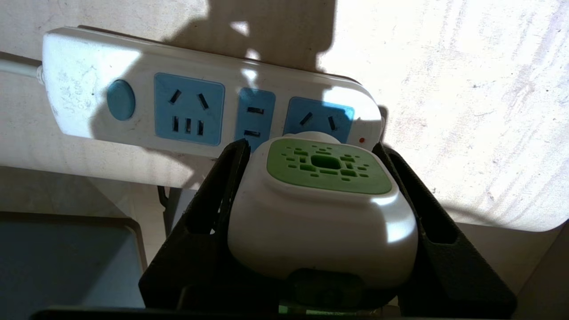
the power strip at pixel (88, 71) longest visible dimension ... 0.16 m.
